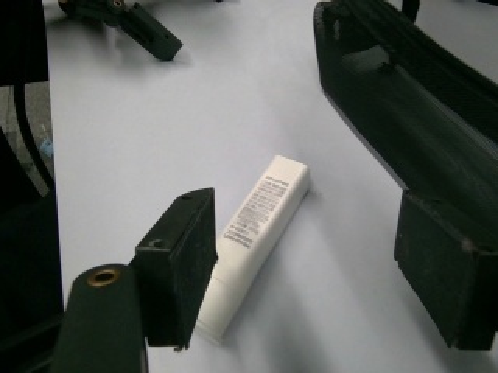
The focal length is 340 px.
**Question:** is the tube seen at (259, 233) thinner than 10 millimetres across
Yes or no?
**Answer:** No

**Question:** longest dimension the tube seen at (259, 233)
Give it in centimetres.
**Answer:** 8.7 centimetres

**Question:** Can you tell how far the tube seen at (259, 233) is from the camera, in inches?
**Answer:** 5.7 inches

